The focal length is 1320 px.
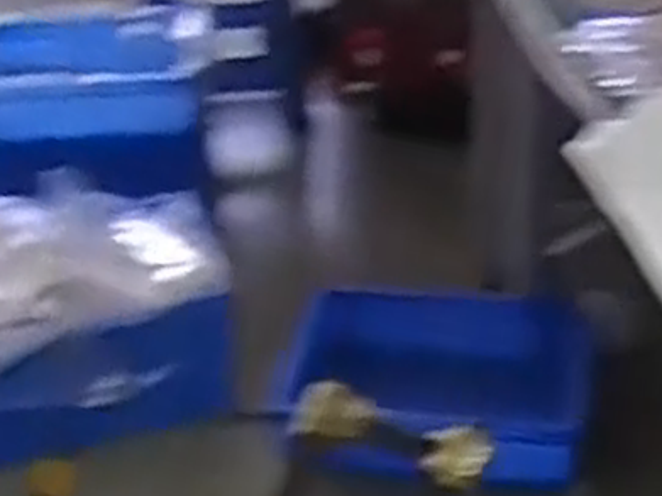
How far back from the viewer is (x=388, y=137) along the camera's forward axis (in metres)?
2.527

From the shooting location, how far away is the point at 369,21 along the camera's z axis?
2.402 meters

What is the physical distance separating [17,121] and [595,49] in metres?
1.121

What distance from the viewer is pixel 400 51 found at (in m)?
2.422

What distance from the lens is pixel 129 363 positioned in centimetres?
169.2

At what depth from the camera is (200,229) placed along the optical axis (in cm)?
182.6

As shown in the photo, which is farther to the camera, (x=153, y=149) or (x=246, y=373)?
(x=246, y=373)

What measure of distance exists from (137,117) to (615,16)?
3.497ft

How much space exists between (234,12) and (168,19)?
341 millimetres

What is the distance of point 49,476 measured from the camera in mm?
1752

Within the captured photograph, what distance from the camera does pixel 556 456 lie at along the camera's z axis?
165.4cm

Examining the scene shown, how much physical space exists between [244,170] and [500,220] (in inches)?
24.34

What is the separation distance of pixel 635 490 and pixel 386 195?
3.519ft

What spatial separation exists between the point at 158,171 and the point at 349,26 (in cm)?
58.4

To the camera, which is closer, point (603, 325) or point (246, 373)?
point (603, 325)

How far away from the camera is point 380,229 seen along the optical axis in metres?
2.580

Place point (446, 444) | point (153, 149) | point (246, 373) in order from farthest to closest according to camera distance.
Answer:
1. point (246, 373)
2. point (153, 149)
3. point (446, 444)

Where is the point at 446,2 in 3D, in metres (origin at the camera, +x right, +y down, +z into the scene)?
(0.206, -0.439, 2.349)

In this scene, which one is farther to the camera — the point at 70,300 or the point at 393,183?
the point at 393,183

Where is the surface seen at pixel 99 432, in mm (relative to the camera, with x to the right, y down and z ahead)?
(-299, 239, 1727)

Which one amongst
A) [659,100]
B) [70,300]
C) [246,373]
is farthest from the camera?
[246,373]

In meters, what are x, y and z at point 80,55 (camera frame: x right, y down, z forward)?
(-0.383, -0.296, 2.053)

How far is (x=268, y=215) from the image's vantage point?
7.868 feet
